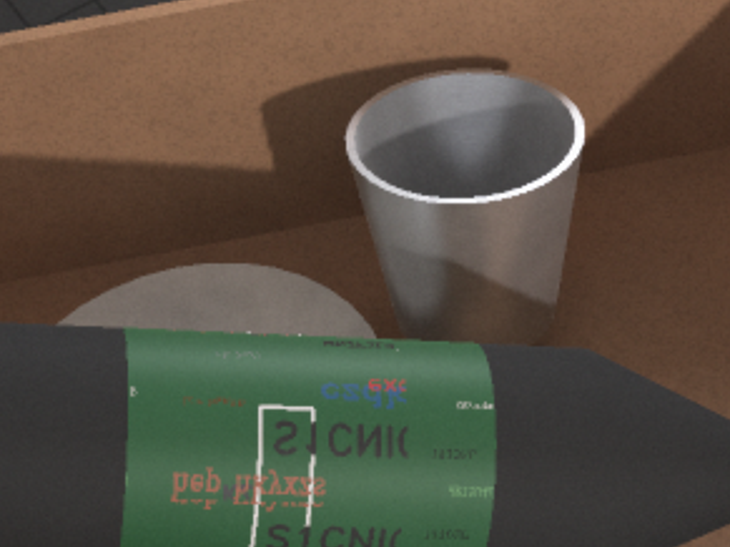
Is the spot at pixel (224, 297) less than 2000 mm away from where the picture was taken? Yes.
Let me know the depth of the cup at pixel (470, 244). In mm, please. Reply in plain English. From the lens, the cup at pixel (470, 244) is about 910 mm away.
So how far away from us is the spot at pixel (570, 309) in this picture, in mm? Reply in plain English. Looking through the camera, the spot at pixel (570, 309) is about 981 mm away.
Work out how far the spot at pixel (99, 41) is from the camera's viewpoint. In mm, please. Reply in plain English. The depth of the spot at pixel (99, 41) is 955 mm.
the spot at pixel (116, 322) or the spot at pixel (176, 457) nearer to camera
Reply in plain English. Between the spot at pixel (116, 322) and the spot at pixel (176, 457), the one more in the foreground is the spot at pixel (176, 457).
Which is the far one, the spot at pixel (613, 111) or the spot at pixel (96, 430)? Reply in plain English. Out of the spot at pixel (613, 111) and the spot at pixel (96, 430), the one further from the camera is the spot at pixel (613, 111).
